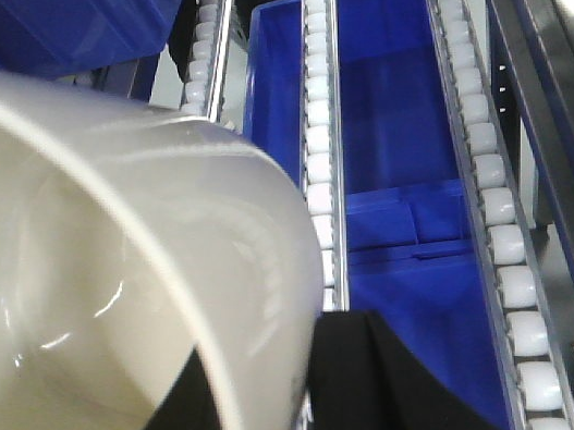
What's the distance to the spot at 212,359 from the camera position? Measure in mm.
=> 71 mm
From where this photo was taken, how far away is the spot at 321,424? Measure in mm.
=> 82 mm
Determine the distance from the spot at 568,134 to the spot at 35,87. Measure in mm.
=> 444 mm
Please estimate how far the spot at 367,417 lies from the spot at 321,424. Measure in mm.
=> 7 mm
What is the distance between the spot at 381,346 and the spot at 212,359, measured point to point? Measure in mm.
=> 34 mm
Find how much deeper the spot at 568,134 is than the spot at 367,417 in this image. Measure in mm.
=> 356 mm
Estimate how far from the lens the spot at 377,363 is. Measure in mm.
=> 92 mm
